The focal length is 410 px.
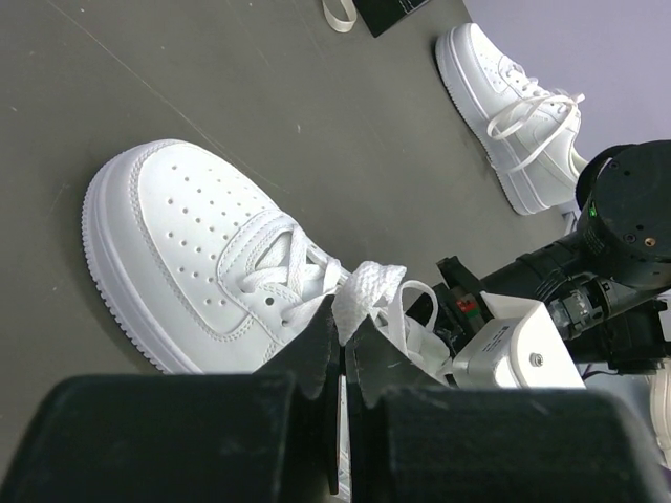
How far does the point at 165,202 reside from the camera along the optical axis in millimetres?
194

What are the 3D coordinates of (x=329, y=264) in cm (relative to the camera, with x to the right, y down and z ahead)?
(-0.6, 0.6, 21.1)

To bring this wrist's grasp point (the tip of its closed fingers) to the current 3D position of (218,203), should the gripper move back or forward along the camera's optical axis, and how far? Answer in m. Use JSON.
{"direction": "forward", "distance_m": 0.056}

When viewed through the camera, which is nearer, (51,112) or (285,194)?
(51,112)

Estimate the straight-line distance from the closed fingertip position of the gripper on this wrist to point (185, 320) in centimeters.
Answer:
9.3

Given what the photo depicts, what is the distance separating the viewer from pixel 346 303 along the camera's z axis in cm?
12.0

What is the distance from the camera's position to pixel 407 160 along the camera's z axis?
0.435m

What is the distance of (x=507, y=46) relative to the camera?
2.216ft

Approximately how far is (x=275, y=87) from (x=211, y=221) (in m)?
0.174

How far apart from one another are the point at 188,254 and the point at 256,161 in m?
0.126

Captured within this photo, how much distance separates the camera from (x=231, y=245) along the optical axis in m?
0.201

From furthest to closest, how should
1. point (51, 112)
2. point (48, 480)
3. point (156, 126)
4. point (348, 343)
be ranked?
1. point (156, 126)
2. point (51, 112)
3. point (348, 343)
4. point (48, 480)

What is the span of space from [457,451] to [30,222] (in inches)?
9.25

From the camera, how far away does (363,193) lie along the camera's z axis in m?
0.375

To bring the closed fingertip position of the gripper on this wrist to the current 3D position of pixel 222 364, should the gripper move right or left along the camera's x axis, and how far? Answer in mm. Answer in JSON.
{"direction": "left", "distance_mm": 60}

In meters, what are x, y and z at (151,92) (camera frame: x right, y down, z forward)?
(-0.119, -0.100, 0.256)

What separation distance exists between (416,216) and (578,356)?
0.307 metres

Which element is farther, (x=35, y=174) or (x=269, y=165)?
(x=269, y=165)

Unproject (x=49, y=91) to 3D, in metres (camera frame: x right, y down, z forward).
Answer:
(-0.156, -0.086, 0.217)

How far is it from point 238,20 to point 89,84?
0.449 feet

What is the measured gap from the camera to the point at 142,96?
0.823ft

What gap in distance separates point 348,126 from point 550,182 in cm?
31.9

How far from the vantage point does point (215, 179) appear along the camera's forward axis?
0.209 meters

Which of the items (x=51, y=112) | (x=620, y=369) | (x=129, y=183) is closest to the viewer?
(x=129, y=183)

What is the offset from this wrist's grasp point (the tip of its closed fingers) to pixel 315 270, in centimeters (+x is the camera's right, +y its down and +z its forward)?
(-1.4, -1.0, 6.1)

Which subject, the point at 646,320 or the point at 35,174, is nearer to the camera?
the point at 35,174

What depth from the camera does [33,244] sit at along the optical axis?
7.77 inches
